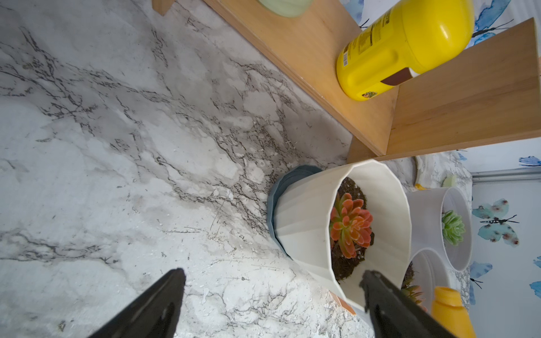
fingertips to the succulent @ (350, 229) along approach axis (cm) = 8.8
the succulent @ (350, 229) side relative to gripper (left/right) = right
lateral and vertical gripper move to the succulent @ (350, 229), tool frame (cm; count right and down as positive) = [8.0, 5.0]
